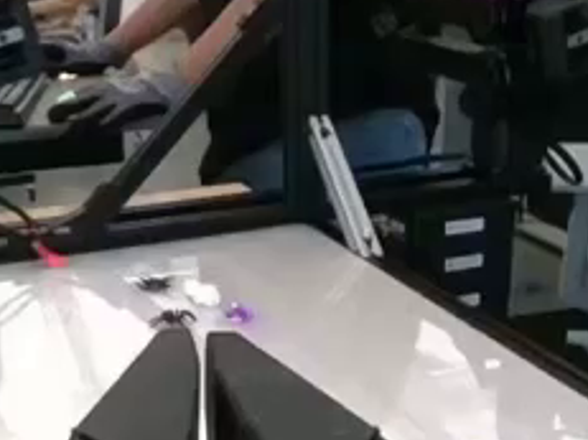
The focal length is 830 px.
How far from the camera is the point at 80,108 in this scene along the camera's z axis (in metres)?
1.07

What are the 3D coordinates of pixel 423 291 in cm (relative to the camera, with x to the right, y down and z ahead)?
(9.5, 5.5, 66.3)

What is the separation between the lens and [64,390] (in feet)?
1.62

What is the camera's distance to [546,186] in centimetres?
96.8

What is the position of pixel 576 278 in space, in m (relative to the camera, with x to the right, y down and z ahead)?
(0.524, 0.113, 1.709)

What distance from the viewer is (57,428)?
1.484 feet

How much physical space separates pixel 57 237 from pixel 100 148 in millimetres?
373

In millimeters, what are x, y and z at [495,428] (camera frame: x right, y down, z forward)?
(105, 113, 476)

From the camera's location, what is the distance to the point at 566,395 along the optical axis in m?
0.51

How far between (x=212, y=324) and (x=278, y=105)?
32.1 centimetres

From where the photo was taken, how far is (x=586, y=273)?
1693 mm

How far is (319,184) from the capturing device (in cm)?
82.3

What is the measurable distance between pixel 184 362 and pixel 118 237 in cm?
68.0

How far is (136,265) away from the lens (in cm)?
70.8

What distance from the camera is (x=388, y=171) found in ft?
3.15

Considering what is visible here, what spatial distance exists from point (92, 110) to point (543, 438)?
2.503 ft

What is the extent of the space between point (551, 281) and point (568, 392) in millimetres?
1261

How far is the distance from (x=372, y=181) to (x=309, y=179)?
0.385 feet
